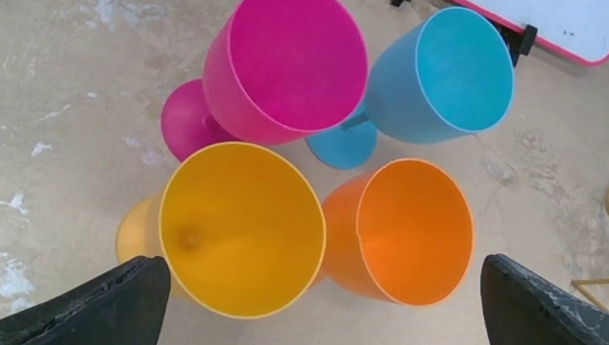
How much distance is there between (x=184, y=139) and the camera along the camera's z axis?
16.59 inches

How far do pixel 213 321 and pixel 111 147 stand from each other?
0.482 ft

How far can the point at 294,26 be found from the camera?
32.7 centimetres

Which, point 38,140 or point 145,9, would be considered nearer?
point 38,140

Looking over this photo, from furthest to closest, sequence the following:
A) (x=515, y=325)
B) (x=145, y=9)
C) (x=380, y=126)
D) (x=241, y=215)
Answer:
(x=145, y=9) → (x=380, y=126) → (x=241, y=215) → (x=515, y=325)

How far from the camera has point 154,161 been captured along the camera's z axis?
16.29 inches

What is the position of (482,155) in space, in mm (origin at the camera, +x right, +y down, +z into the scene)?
(185, -17, 557)

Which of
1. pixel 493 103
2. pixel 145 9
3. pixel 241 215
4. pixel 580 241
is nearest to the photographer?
pixel 241 215

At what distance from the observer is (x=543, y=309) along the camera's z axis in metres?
0.099

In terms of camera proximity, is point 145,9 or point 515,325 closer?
point 515,325

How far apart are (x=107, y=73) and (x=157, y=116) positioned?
0.150 feet

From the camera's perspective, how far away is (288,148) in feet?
1.517

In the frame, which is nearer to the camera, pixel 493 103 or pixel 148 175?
pixel 493 103

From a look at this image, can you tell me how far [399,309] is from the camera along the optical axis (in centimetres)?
48.4

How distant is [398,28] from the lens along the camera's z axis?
1.749 feet

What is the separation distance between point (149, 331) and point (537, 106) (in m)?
0.570

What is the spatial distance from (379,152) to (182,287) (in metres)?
0.292

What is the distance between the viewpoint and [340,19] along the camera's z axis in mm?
312

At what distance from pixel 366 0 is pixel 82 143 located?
0.288m

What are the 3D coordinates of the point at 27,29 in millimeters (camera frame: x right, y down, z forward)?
(-189, -98, 391)

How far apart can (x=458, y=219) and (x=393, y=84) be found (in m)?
0.095

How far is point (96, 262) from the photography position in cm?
38.6

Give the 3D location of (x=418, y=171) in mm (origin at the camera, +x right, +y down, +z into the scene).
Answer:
(68, -1, 322)
